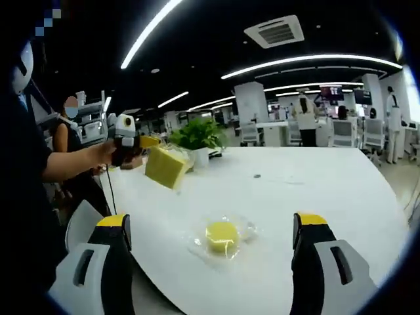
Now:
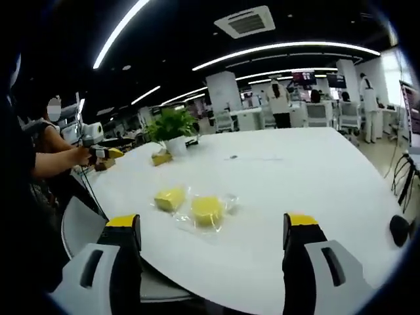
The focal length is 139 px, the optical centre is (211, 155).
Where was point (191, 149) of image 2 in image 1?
[214, 162]
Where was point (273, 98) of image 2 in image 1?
[300, 113]
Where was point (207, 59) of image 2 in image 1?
[236, 68]
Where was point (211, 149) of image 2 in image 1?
[234, 164]
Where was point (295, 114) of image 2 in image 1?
[321, 130]
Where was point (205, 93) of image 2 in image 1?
[233, 102]
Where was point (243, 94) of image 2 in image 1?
[270, 106]
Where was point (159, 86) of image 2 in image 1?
[187, 92]
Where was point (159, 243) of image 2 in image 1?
[166, 262]
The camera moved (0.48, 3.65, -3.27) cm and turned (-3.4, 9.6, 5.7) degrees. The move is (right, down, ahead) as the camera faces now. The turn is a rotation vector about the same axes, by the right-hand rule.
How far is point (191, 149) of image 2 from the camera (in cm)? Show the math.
Match in image 1: (214, 162)
Lens distortion: small
Without the rotation = (214, 162) rotated by (3.4, -9.6, -5.7) degrees = (191, 155)
Shift in y = 155 - 149 = 6 px, too small to triangulate
Depth by eye: about 102.1 cm
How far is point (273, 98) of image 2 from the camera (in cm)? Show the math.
Match in image 1: (300, 113)
Lens distortion: too large to triangulate
Depth by eye: about 237.7 cm
